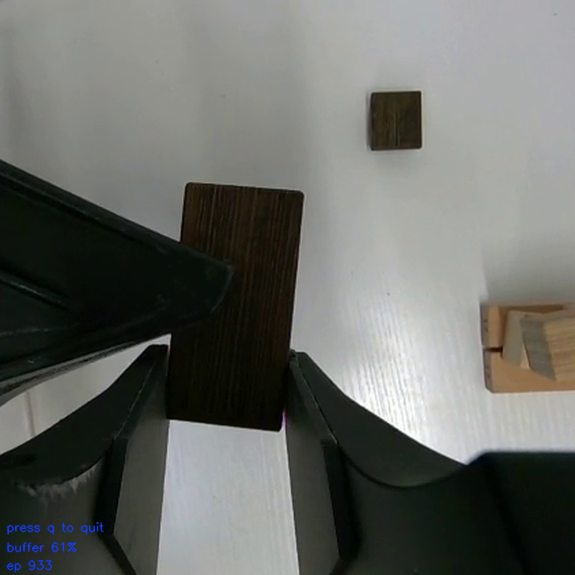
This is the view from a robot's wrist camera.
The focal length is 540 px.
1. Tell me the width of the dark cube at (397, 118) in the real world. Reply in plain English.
That'd be about 1.2 inches.
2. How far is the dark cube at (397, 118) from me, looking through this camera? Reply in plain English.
Around 12.6 inches.
